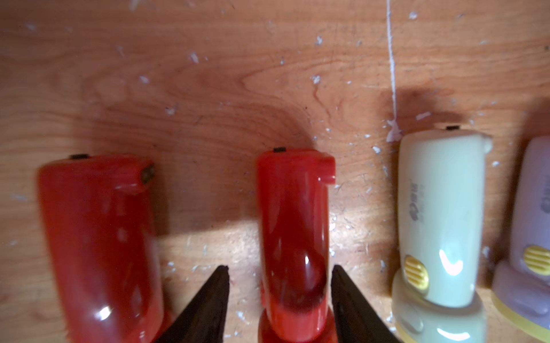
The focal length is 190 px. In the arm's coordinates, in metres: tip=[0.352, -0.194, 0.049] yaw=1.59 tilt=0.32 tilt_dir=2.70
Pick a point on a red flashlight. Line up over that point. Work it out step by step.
Red flashlight: at (292, 226)
Going straight down, the gripper lands at: (278, 274)
Gap right in the image: about 0.006 m
Gap up in the image: about 0.028 m
Image right, in the arm's axes = (cos(yaw), sin(yaw)) = (cos(1.59), sin(1.59)) = (-0.019, 1.000)
Image up, in the arm's axes = (-sin(yaw), cos(yaw)) = (-1.000, -0.019)
Move = gap right * image right + gap up * image up = 0.006 * (-0.019, 1.000) + 0.028 * (-1.000, -0.019) = (-0.028, 0.005) m
Goal = tip + move = (0.352, -0.194) + (-0.028, 0.005) = (0.324, -0.189) m
Length of the move = sqrt((-0.028)^2 + 0.005^2) = 0.028 m
Lined up to begin with (within 0.02 m)? 0.028 >= 0.02, so no
